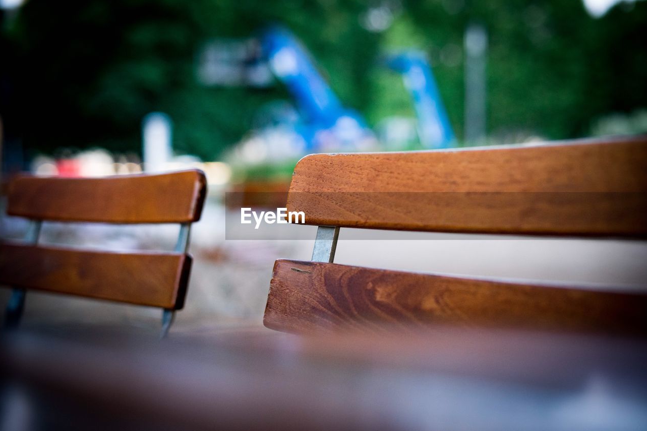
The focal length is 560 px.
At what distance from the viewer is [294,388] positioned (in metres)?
0.65

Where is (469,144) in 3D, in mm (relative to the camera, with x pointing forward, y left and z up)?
(11378, -2948, 1440)

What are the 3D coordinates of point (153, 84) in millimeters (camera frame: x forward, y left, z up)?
(16700, 5022, 3877)

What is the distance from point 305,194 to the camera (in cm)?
90

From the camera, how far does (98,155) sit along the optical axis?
58.4ft

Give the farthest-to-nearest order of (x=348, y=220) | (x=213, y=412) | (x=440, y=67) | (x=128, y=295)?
(x=440, y=67) → (x=128, y=295) → (x=348, y=220) → (x=213, y=412)

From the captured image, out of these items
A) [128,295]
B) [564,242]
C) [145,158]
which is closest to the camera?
[128,295]

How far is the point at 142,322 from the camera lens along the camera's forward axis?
8.81 ft

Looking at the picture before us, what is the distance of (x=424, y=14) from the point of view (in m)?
22.9

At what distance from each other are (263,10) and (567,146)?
19.1 meters

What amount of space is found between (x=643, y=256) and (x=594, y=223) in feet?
7.06

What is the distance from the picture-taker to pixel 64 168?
10.9 metres

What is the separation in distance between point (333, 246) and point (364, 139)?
11160mm

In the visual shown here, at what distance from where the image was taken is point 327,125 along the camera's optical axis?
44.8 feet

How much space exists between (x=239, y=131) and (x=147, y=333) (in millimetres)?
18579

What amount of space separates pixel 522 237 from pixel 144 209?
0.77 m

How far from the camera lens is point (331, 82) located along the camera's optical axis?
781 inches

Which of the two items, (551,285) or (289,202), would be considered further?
(289,202)

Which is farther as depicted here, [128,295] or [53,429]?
[128,295]

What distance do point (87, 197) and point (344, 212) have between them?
0.74 m

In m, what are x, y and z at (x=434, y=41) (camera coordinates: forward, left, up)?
(22.77, -4.46, 7.01)

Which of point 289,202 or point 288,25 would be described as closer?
point 289,202

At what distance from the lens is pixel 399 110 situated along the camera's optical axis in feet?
74.4
